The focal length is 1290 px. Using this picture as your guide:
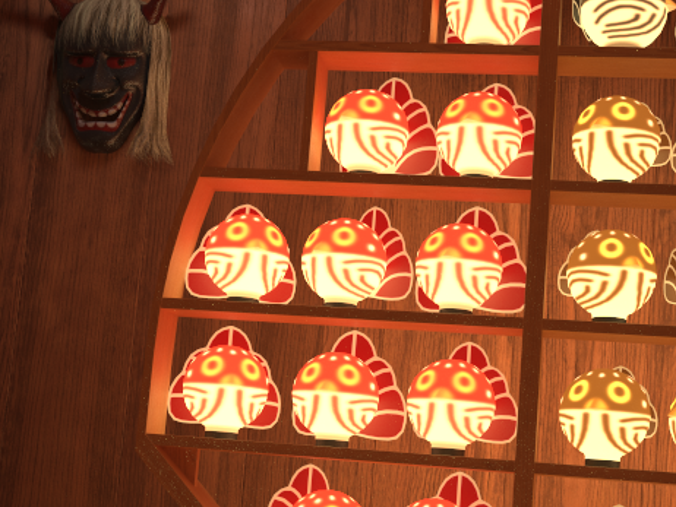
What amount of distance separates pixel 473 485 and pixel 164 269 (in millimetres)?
608

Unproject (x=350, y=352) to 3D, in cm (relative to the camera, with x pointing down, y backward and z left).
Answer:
(17, -215, -2)

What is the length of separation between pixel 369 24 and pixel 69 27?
65 cm

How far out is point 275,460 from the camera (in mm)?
2647

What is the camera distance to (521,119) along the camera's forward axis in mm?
2166

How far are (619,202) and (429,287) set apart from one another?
1.09 ft

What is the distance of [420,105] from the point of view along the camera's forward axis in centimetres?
218

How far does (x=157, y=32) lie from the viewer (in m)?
2.83

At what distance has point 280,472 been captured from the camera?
264 centimetres

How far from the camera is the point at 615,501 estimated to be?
2.52 m

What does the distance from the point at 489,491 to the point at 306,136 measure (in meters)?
0.88

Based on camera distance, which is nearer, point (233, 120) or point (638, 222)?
point (233, 120)

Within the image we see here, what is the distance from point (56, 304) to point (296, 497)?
0.93 meters

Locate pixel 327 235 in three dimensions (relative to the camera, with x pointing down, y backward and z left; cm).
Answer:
(-3, -207, 2)

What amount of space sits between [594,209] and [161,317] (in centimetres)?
99

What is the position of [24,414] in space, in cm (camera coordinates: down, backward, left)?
(34, -276, 67)

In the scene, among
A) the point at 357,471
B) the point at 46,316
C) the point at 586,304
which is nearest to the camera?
the point at 586,304

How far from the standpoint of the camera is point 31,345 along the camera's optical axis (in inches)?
110

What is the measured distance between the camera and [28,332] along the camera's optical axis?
2.79 meters

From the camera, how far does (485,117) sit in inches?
80.8

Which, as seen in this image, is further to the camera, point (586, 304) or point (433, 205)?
point (433, 205)

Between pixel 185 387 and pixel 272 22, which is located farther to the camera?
pixel 272 22

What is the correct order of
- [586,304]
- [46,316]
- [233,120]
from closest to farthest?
[586,304] → [233,120] → [46,316]
